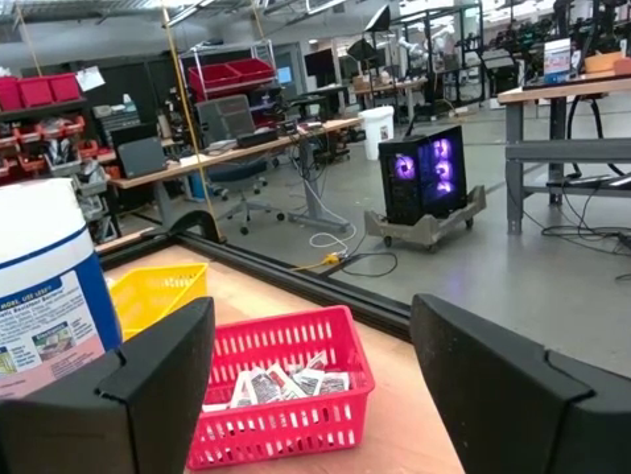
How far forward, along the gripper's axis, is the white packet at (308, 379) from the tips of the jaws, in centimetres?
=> ~20.0 cm
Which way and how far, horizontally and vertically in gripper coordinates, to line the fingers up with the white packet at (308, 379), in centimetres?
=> right 2.2 cm, down 18.2 cm
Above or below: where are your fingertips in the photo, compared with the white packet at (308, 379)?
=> above
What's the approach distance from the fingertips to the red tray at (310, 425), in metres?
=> ~0.140 m
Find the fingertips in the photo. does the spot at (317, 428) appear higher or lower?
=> lower
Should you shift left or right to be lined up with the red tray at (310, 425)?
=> right
